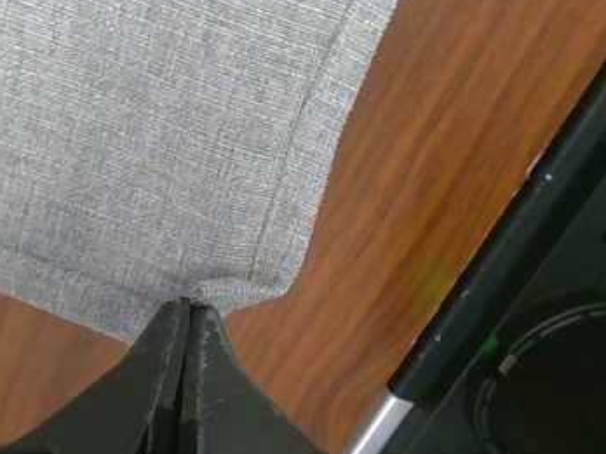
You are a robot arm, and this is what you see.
deeper object, pixel (x=232, y=84) vs pixel (x=500, y=310):
Pixel (x=500, y=310).
depth of pixel (x=366, y=228):
21cm.
nearer the camera, pixel (x=107, y=20) or pixel (x=375, y=228):
Pixel (x=107, y=20).
pixel (x=352, y=39) camera depth:
18cm.
